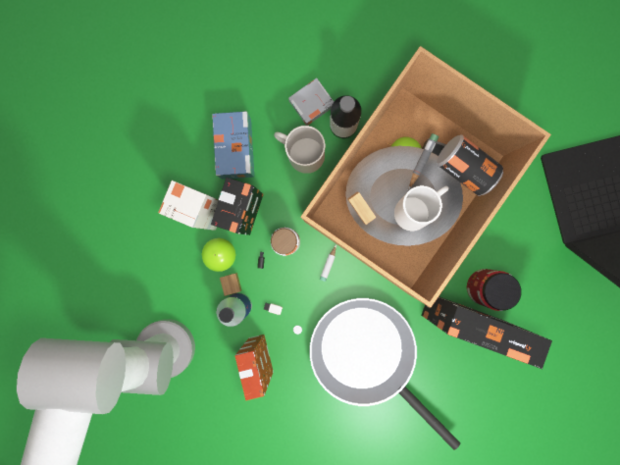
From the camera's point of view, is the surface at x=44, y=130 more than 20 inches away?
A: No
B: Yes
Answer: B
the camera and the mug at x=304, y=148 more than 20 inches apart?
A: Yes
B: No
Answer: A
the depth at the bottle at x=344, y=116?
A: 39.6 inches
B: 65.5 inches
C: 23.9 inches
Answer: A
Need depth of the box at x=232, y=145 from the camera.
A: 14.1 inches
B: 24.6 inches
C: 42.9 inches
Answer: C
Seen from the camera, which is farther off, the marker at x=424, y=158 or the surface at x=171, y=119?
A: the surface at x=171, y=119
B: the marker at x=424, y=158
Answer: A
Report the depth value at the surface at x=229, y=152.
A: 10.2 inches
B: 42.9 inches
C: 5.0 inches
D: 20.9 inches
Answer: B
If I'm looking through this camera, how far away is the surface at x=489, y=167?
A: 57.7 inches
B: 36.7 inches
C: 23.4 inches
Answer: B
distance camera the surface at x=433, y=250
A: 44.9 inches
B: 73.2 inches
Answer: A
